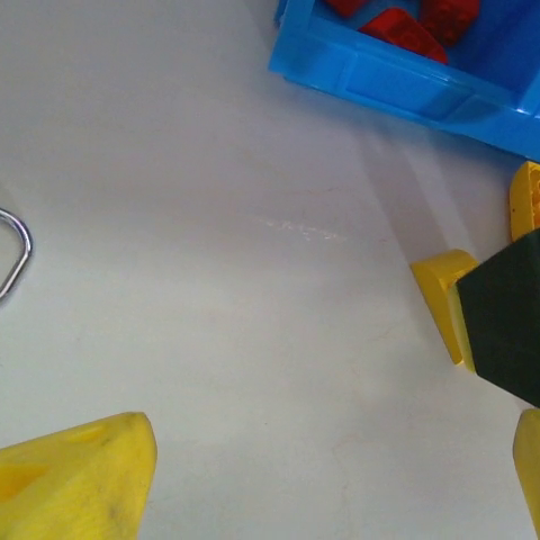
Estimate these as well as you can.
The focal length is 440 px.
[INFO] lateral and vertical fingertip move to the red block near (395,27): right: 4.1 cm, up: 9.0 cm
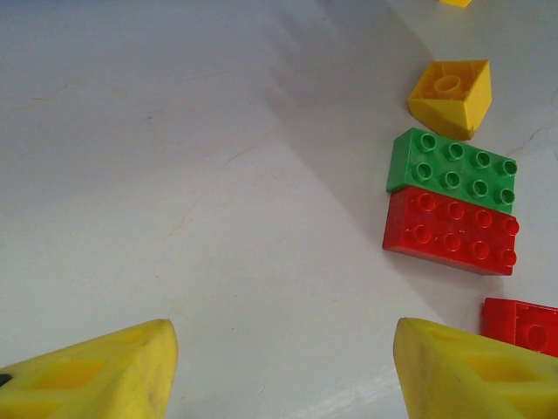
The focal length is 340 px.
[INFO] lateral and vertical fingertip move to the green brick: right: 7.6 cm, up: 1.8 cm
